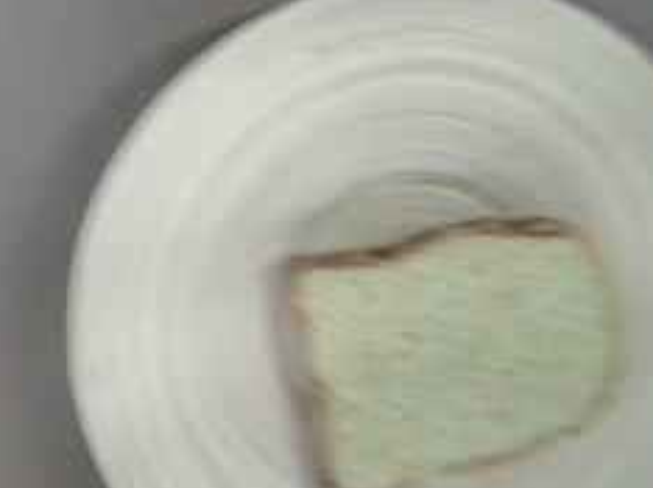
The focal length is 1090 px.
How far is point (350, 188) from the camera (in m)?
0.482
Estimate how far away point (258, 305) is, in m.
0.482
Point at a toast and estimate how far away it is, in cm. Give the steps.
Pixel: (453, 355)
Edges: (313, 387), (611, 324)
Size in pixels = sqrt((611 - 313)^2 + (387 - 324)^2) = 305 px
Real size ≈ 14.0 cm
Distance from the camera = focal length * real size / size in pixels = 1090 * 14.0 / 305 = 50.0 cm
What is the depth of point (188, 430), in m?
0.477
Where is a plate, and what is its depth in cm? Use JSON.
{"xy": [199, 177], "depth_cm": 44.8}
